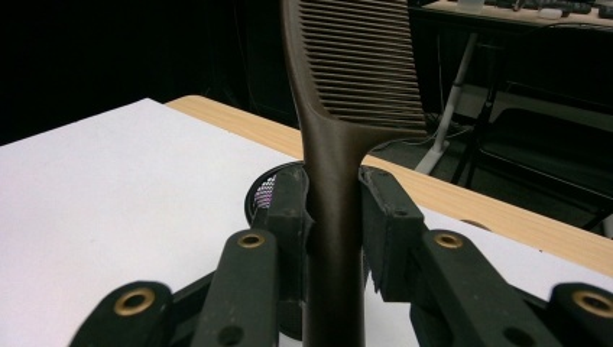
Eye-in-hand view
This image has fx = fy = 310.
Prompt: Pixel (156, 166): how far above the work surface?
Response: approx. 0.000 m

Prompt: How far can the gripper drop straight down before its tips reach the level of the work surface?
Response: approx. 0.152 m

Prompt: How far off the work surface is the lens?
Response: approx. 0.223 m

